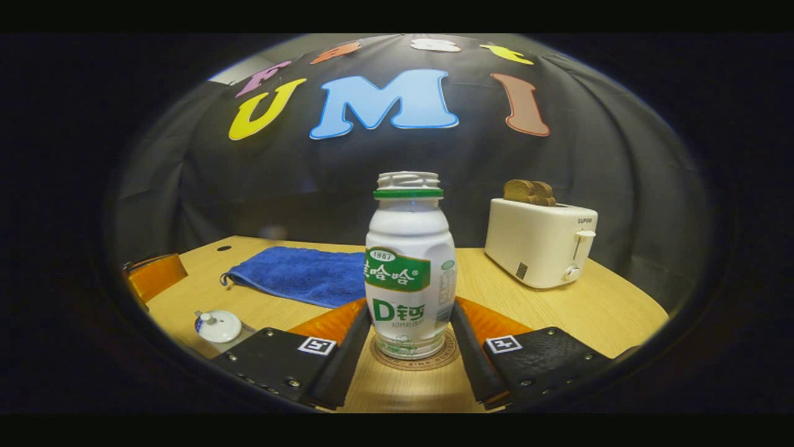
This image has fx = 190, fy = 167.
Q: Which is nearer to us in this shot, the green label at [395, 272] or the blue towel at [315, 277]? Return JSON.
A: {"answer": "green label"}
